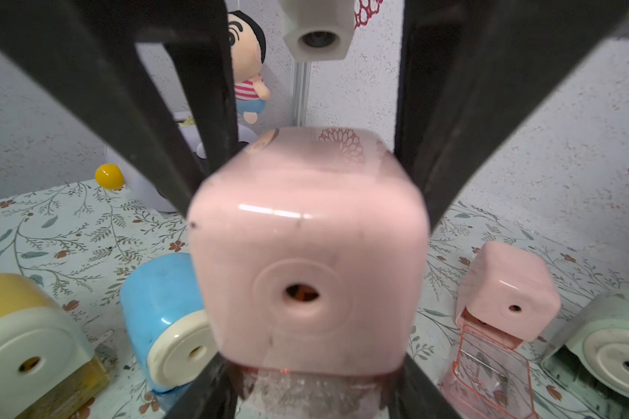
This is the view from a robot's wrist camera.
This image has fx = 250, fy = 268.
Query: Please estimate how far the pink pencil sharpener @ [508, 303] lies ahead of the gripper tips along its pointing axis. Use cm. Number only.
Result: 9.8
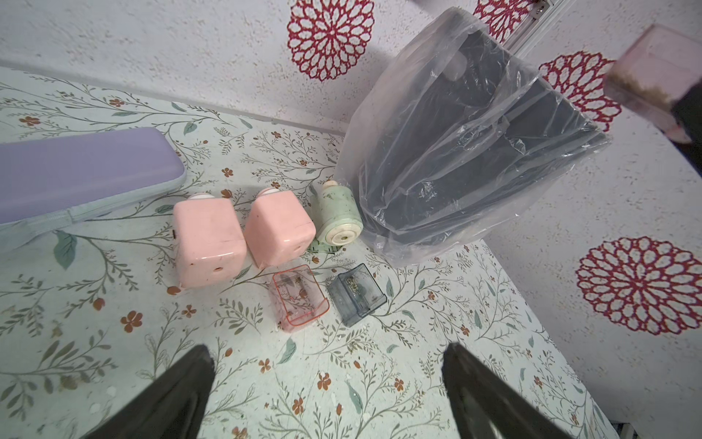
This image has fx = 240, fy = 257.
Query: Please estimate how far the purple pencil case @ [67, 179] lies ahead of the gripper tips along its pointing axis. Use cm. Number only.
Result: 14.9
